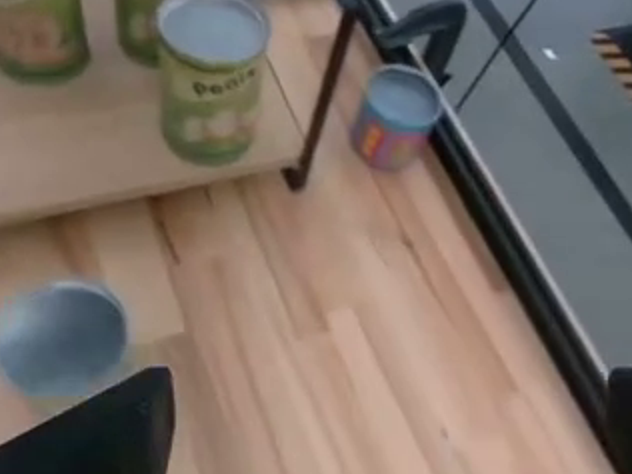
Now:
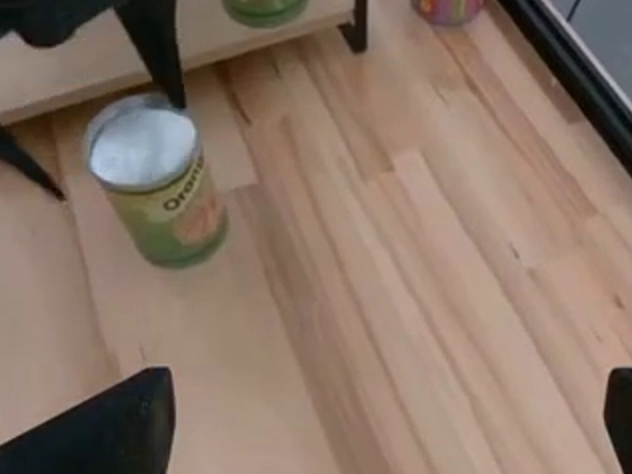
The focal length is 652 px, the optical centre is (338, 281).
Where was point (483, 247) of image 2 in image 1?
[413, 423]
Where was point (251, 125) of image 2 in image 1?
[179, 262]
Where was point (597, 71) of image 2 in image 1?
[523, 243]
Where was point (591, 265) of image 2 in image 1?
[511, 447]
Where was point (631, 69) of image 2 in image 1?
[504, 149]
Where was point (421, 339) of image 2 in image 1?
out of view
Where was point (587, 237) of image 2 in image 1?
[508, 416]
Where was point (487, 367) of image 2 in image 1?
out of view
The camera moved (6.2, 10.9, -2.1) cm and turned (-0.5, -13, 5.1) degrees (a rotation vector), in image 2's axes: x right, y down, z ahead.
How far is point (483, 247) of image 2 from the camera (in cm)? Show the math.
In image 1: (413, 423)
Lens distortion: small
Without the rotation = (413, 423) rotated by (0.5, 13, -5.1) degrees = (582, 410)
Shift in y = 410 − 247 = 163 px
Pixels from centre = 410 − 281 = 129 px
Depth = (focal length × move down − pixels from centre × move ahead) ÷ shift = (652 × 10.9 − 129 × (-2.1)) ÷ 163 = (7106.8 − (-270.9)) ÷ 163 = 7377.7 ÷ 163 = 45.3 cm
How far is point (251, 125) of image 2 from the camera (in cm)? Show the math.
In image 1: (179, 262)
Lens distortion: small
Without the rotation = (179, 262) rotated by (0.5, 13, -5.1) degrees = (329, 264)
Shift in y = 264 − 125 = 139 px
Pixels from centre = 264 − 281 = -17 px
Depth = (focal length × move down − pixels from centre × move ahead) ÷ shift = (652 × 10.9 − (-17) × (-2.1)) ÷ 139 = (7106.8 − 35.7) ÷ 139 = 7071.1 ÷ 139 = 50.9 cm
